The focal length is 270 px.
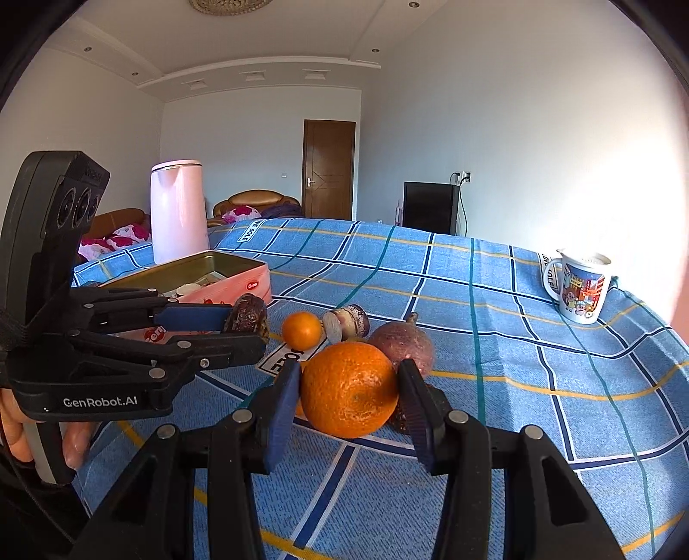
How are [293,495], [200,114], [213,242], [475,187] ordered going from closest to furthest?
[293,495] < [213,242] < [475,187] < [200,114]

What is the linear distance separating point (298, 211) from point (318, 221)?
3.36m

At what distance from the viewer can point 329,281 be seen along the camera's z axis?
1.271 feet

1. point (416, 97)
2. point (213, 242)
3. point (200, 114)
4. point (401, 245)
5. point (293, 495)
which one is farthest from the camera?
point (200, 114)

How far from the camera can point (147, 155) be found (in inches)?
112.37

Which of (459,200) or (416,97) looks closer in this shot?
(459,200)

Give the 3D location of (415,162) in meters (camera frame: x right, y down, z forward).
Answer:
(0.654, -1.291, 2.260)

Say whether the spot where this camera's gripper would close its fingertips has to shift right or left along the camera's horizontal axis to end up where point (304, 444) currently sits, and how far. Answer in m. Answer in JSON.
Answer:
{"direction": "left", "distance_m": 0.027}

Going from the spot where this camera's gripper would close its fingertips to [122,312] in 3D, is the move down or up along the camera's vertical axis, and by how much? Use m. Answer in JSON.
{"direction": "up", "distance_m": 0.027}

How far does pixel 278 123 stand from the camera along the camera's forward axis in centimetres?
361.6

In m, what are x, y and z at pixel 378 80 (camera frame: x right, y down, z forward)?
(0.444, -3.106, 2.851)

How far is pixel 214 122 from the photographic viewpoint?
3.30m

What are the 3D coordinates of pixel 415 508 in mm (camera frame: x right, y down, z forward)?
(34, 107, 99)

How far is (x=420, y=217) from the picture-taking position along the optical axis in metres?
1.94

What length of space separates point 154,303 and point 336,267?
1.067 ft

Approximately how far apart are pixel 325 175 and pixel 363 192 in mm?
768

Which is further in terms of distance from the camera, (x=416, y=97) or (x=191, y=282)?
(x=416, y=97)

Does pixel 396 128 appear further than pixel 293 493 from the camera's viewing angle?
Yes

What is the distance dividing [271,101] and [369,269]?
4582 millimetres

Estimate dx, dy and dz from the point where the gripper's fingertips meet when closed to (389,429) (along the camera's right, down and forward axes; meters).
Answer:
(0.025, 0.048, 0.024)

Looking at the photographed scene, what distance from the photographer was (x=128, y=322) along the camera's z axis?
0.13 meters

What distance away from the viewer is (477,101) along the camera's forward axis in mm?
1236

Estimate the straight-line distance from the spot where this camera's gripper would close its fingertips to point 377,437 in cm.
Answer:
5.6

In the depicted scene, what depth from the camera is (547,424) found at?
0.453 ft

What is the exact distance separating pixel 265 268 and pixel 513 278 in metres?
0.39

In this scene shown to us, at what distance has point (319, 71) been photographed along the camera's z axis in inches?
114.64

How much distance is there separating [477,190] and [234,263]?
163.9 cm
